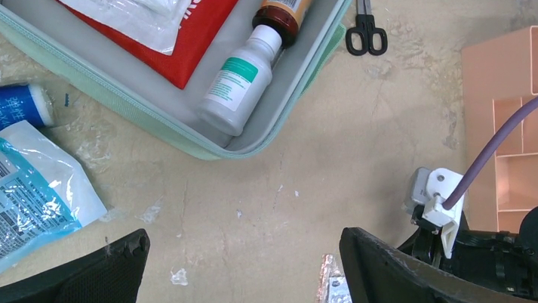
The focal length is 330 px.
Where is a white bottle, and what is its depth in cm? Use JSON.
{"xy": [243, 78], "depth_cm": 27.4}
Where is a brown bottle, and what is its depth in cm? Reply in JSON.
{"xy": [285, 14], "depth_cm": 29.0}
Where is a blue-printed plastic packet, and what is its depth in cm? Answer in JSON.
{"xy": [21, 199], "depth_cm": 24.1}
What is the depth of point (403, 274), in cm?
9.7
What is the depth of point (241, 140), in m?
0.29
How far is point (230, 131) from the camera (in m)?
0.29
